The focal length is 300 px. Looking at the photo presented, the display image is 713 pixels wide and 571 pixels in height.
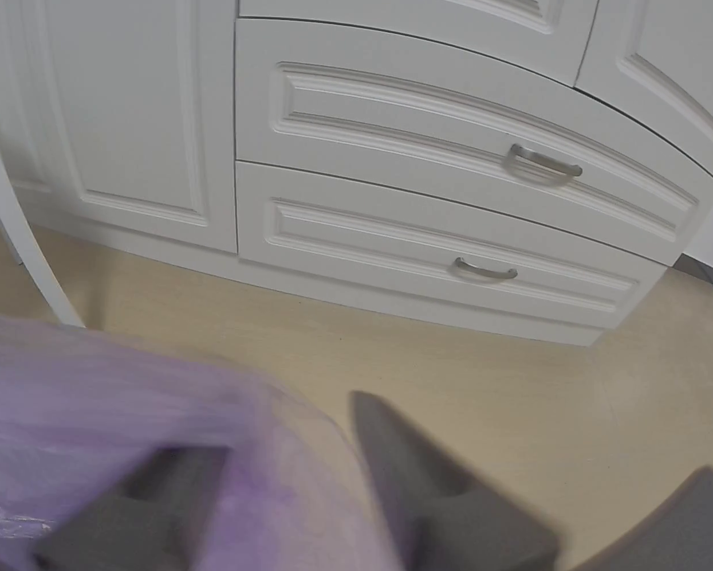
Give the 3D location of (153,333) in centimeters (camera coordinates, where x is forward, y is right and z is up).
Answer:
(42.7, -33.7, -9.2)

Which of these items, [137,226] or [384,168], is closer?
[384,168]

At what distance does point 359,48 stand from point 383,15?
0.144 feet

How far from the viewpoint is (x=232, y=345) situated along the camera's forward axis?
0.458 metres

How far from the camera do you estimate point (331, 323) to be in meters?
0.543

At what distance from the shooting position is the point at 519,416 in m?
0.492

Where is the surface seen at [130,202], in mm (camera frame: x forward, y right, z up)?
(416, -398, 140)

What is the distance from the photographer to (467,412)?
47.9cm

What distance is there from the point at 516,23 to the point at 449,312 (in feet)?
1.503

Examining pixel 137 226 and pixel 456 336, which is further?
pixel 456 336

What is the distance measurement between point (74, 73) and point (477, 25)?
552 millimetres

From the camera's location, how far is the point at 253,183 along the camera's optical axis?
383 mm

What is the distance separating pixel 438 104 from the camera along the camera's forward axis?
0.990ft

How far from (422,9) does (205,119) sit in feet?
0.960

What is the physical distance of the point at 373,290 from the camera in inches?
21.08

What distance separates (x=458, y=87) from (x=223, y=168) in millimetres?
321

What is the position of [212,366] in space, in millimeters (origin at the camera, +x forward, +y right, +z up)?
(424, -218, -133)

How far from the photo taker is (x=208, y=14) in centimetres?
22.0

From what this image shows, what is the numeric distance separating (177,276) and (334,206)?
1.173 ft

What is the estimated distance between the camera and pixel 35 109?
0.866 feet

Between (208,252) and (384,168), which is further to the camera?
(208,252)
